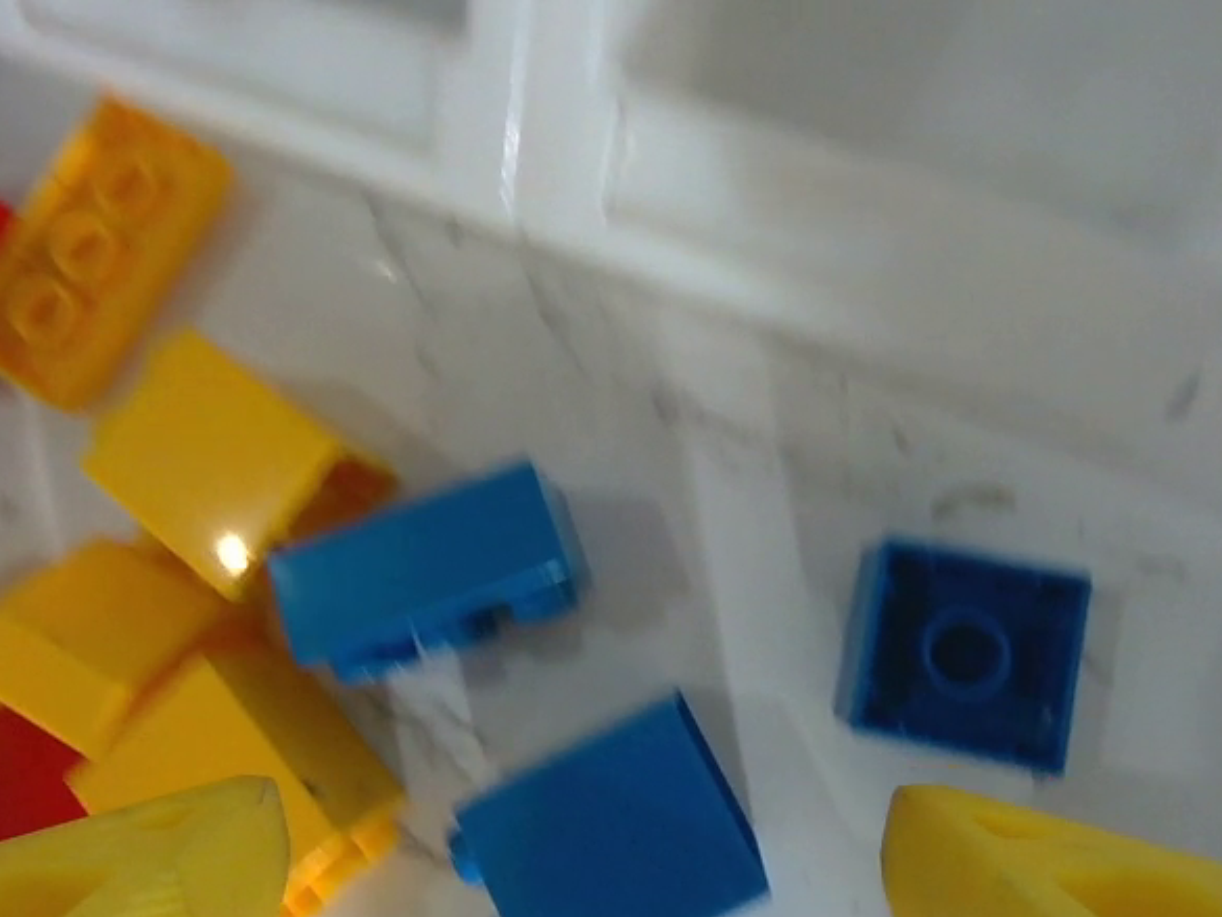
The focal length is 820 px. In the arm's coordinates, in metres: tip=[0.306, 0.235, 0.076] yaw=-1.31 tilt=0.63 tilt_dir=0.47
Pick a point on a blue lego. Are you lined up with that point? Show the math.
Blue lego: at (615, 847)
Where the gripper would land if lowered straight down: (616, 786)
Offset right in the image ≈ 0.000 m
Offset up in the image ≈ -0.009 m
Image right, in the arm's axes = (cos(yaw), sin(yaw)) = (cos(-1.31), sin(-1.31)) = (0.258, -0.966)
Image up, in the arm's axes = (-sin(yaw), cos(yaw)) = (0.966, 0.258)
Move = offset right · image right + offset up · image up = 0.000 · (0.258, -0.966) + (-0.009) · (0.966, 0.258) = (-0.009, -0.002) m
Target = tip + move = (0.306, 0.235) + (-0.009, -0.002) = (0.297, 0.233) m
Length of the move = √((-0.009)² + (-0.002)²) = 0.009 m
Lined up (within 0.02 m)? 0.009 < 0.02, so yes
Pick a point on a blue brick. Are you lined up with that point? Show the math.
Blue brick: at (425, 575)
Where the gripper would land if lowered straight down: (616, 786)
Offset right in the image ≈ -0.030 m
Offset up in the image ≈ 0.032 m
Image right, in the arm's axes = (cos(yaw), sin(yaw)) = (cos(-1.31), sin(-1.31)) = (0.258, -0.966)
Image up, in the arm's axes = (-sin(yaw), cos(yaw)) = (0.966, 0.258)
Move = offset right · image right + offset up · image up = -0.030 · (0.258, -0.966) + 0.032 · (0.966, 0.258) = (0.023, 0.037) m
Target = tip + move = (0.306, 0.235) + (0.023, 0.037) = (0.329, 0.272) m
Length of the move = √(0.023² + 0.037²) = 0.044 m
Lined up (within 0.02 m)? 0.044 ≥ 0.02, so no
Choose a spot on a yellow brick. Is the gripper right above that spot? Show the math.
Yellow brick: at (67, 291)
Where the gripper would land if lowered straight down: (616, 786)
Offset right in the image ≈ -0.119 m
Offset up in the image ≈ 0.095 m
Image right, in the arm's axes = (cos(yaw), sin(yaw)) = (cos(-1.31), sin(-1.31)) = (0.258, -0.966)
Image up, in the arm's axes = (-sin(yaw), cos(yaw)) = (0.966, 0.258)
Move = offset right · image right + offset up · image up = -0.119 · (0.258, -0.966) + 0.095 · (0.966, 0.258) = (0.061, 0.139) m
Target = tip + move = (0.306, 0.235) + (0.061, 0.139) = (0.367, 0.374) m
Length of the move = √(0.061² + 0.139²) = 0.152 m
Lined up (within 0.02 m)? 0.152 ≥ 0.02, so no
